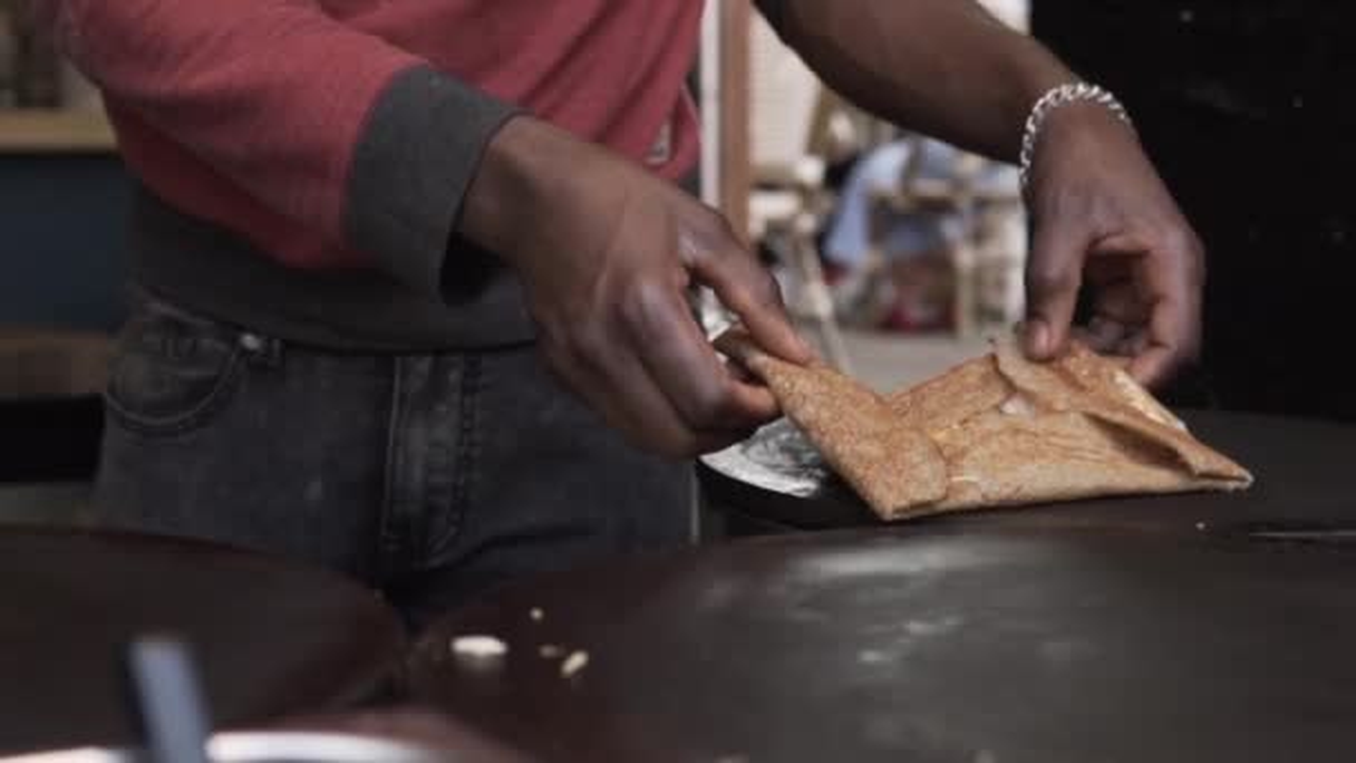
Question: Figure out whether the silver bracelet or the grey sleeve cuff at column 418, row 172 is nearer the camera.
Answer: The grey sleeve cuff

Question: Estimate the camera's range to the folded crepe at column 993, row 433.
Answer: 1.57 meters

Question: How far are the silver bracelet at column 1058, row 101 and the spot at column 114, row 605 from each other?
Answer: 0.71 meters

Question: How far is the spot at column 226, row 362 from me, looking through this camera?
Answer: 1.67 meters

Question: Depth reading at the dark blue jeans?
Answer: 1.65 meters

Question: quick q: the spot at column 627, row 275 under 3 meters from the cam?
Answer: Yep

Question: Tell me if the spot at column 241, row 460 is farther away than the spot at column 114, row 605.
Answer: Yep

Question: Any idea how far the folded crepe at column 993, row 433 is from the grey sleeve cuff at column 418, row 172?
Answer: 0.37 meters

